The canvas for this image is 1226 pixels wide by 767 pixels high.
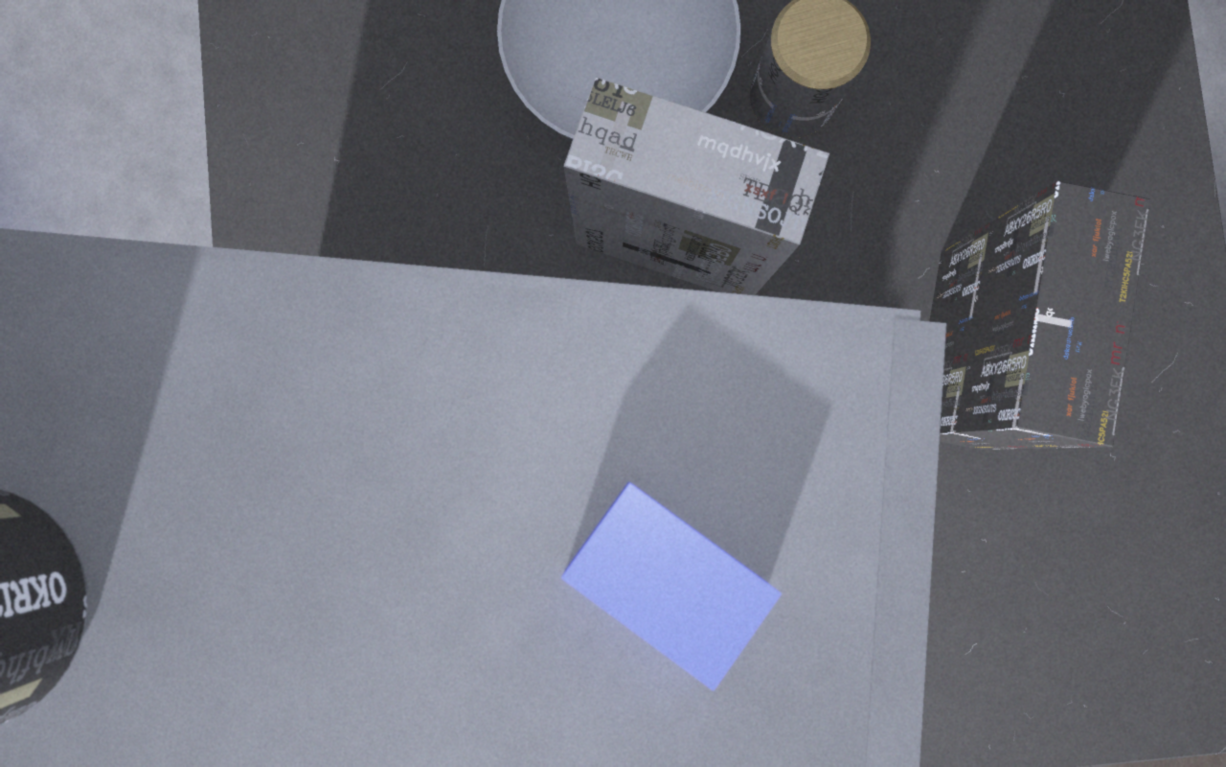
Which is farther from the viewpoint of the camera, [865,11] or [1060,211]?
[865,11]

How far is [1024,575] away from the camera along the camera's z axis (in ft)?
2.411

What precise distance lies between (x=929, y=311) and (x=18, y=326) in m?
0.655

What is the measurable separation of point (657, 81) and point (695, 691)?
603mm

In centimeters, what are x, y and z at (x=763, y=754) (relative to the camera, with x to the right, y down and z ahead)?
(4.7, 11.5, 27.6)

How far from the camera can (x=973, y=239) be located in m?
0.685

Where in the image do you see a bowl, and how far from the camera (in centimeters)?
(616, 50), 76.6 centimeters

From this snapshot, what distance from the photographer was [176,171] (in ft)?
5.194

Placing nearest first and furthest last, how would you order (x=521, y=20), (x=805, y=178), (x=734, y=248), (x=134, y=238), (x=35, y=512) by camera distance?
1. (x=35, y=512)
2. (x=805, y=178)
3. (x=734, y=248)
4. (x=521, y=20)
5. (x=134, y=238)

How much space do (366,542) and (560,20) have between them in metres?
0.598

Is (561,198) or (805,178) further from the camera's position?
(561,198)

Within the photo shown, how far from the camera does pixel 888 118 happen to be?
766 mm

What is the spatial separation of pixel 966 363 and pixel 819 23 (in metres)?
0.273

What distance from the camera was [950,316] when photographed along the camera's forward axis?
702 mm

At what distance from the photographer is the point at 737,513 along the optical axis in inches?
11.09

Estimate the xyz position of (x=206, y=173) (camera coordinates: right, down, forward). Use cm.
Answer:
(-72.3, -37.4, 158.3)

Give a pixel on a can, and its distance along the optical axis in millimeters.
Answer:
[808, 65], 656 millimeters

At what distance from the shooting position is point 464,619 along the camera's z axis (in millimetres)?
279

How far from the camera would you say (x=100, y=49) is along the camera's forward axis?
1.601m
